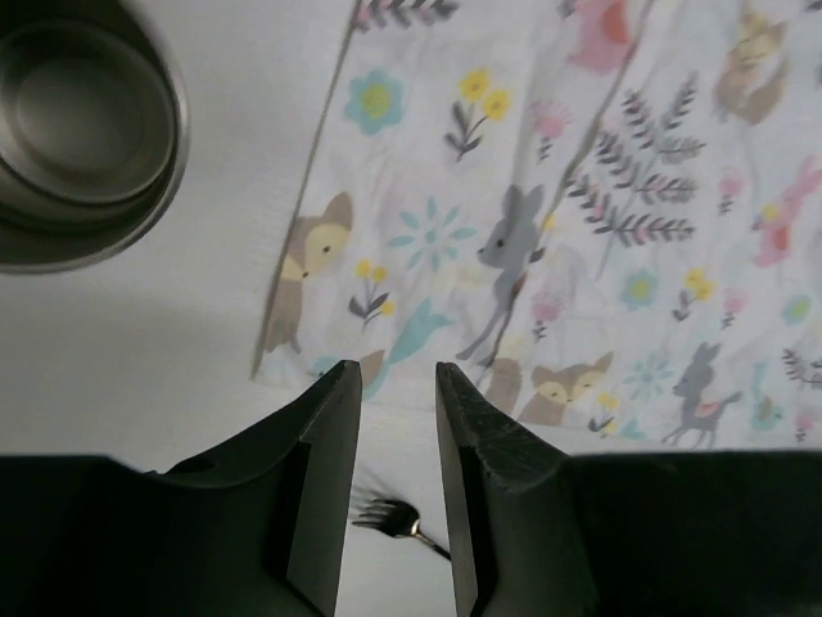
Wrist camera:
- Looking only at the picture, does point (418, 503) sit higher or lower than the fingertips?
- In the picture, point (418, 503) appears lower than the fingertips.
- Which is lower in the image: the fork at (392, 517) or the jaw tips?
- In the image, the fork at (392, 517) appears lower than the jaw tips.
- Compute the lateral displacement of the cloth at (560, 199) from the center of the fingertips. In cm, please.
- That's 8.4cm to the right.
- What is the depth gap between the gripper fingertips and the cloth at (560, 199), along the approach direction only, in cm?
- About 13.4cm.
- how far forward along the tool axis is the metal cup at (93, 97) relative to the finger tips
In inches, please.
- Close to 3.8in.
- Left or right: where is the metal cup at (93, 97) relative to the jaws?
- Should be left.
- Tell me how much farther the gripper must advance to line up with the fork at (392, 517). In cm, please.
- 1.3cm in the pointing direction.
